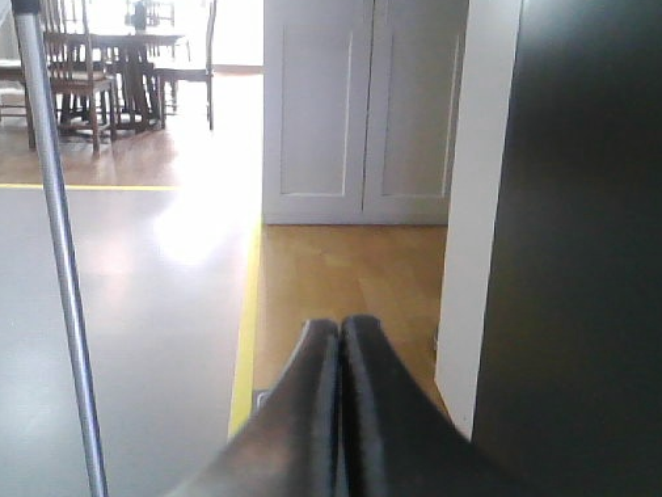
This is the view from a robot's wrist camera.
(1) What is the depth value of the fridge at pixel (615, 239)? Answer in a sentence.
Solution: The fridge at pixel (615, 239) sits about 0.80 meters away.
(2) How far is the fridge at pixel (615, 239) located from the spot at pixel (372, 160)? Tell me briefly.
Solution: Straight line: 2.13 meters.
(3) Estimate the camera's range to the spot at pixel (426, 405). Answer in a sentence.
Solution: That's 0.09 meters.
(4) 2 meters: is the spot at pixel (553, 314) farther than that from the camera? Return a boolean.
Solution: false
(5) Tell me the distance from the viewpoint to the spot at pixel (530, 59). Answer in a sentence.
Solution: The depth is 1.04 meters.
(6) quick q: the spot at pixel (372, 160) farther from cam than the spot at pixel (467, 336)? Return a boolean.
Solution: true
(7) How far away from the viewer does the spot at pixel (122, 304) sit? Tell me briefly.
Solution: Close to 2.27 meters.
